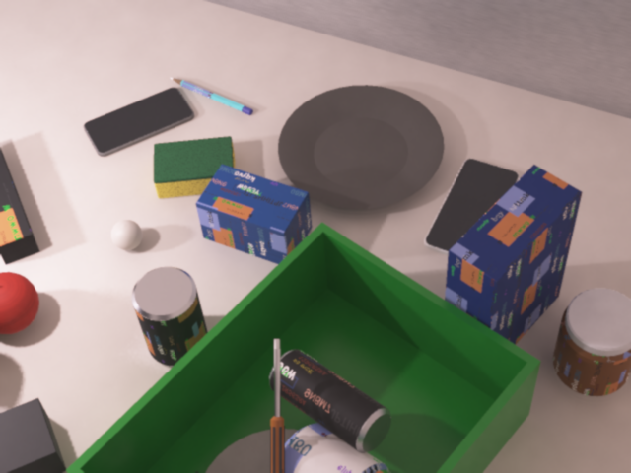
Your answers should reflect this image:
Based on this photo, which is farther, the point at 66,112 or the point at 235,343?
the point at 66,112

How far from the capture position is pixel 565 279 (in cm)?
133.3

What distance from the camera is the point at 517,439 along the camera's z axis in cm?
120.7

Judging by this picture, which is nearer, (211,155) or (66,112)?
(211,155)

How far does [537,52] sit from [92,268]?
2.176ft

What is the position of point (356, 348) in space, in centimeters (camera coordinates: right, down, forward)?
(4.9, 13.3, 128.6)

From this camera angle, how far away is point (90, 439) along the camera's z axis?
1.236 meters

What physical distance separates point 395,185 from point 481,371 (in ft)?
1.040

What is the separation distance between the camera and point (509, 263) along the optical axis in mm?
1105

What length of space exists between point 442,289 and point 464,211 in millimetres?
121

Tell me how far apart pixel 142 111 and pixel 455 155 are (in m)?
0.447

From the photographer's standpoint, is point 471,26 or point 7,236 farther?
point 471,26

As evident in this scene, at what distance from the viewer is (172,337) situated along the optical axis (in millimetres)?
1232

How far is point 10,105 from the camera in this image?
1.568 m

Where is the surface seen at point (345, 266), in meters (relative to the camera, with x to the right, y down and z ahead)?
(0.035, 0.035, 1.268)

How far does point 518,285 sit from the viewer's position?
115.6cm

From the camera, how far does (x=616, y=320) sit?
46.20 inches
